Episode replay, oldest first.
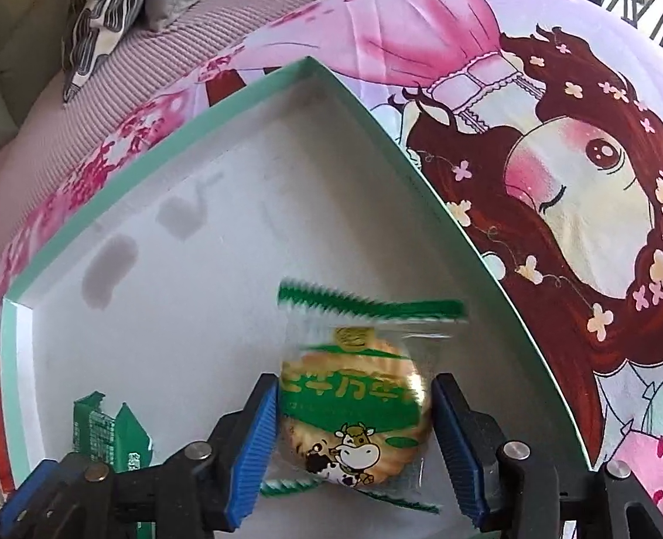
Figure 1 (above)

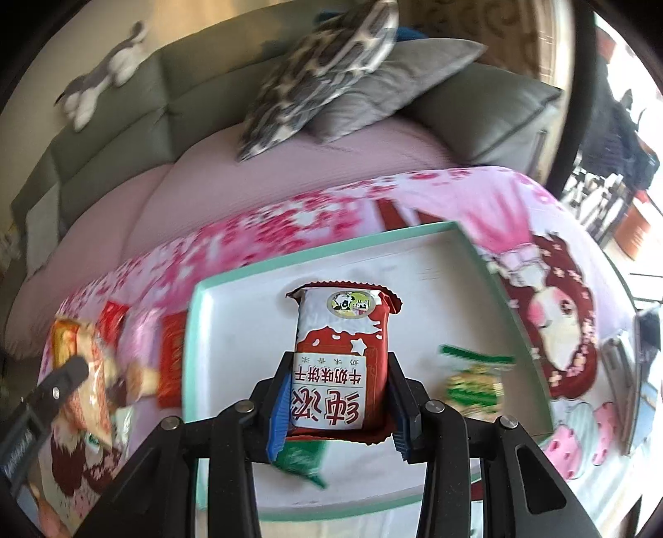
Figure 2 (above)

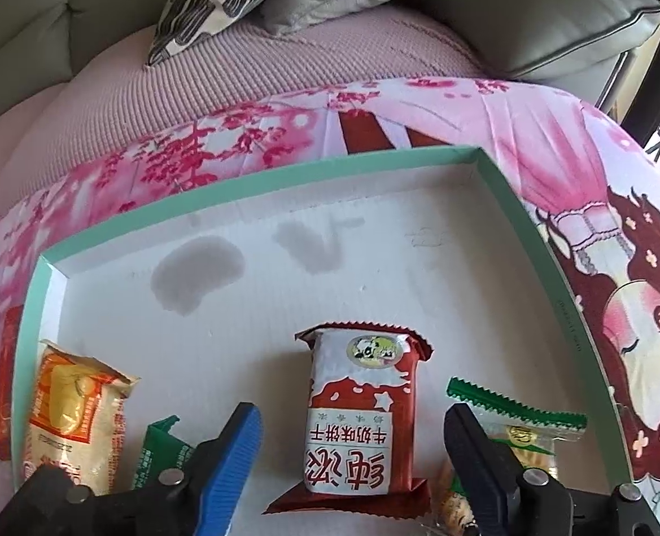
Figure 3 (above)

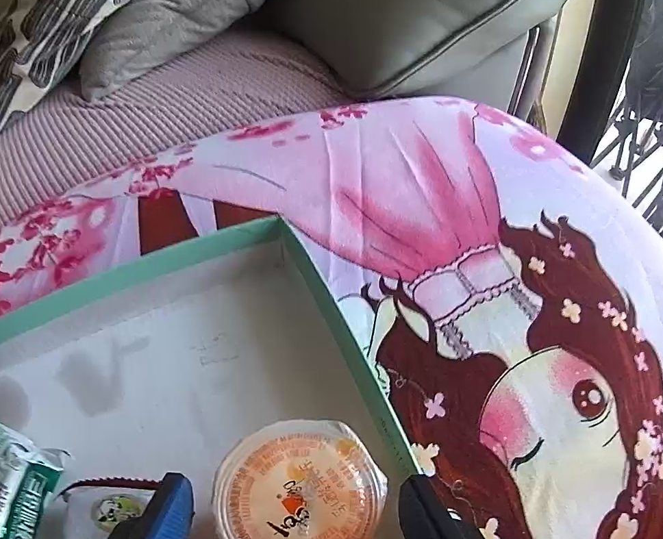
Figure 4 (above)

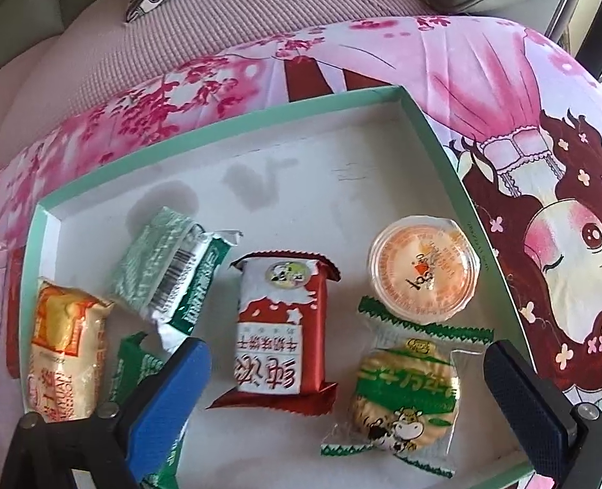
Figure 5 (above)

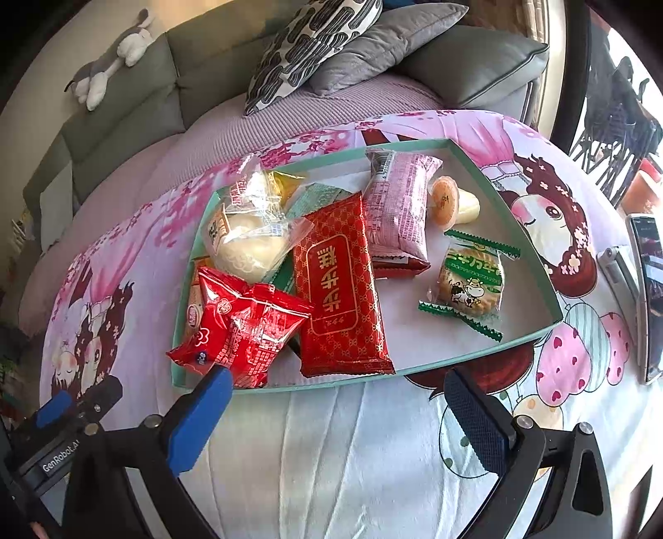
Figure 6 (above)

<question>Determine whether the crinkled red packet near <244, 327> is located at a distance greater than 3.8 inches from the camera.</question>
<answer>yes</answer>
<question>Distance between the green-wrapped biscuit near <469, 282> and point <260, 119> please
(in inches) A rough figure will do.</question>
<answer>19 inches</answer>
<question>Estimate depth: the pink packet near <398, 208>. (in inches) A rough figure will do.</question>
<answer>6 inches</answer>
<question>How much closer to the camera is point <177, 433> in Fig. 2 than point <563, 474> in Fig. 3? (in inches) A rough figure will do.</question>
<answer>2 inches</answer>
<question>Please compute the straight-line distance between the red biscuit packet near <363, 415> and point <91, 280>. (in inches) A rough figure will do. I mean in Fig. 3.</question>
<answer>8 inches</answer>
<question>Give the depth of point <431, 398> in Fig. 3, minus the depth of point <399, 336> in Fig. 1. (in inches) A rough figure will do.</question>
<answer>1 inch</answer>
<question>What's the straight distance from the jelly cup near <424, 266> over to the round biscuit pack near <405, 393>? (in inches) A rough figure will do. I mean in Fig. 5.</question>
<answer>2 inches</answer>
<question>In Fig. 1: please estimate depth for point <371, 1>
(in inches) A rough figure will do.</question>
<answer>9 inches</answer>
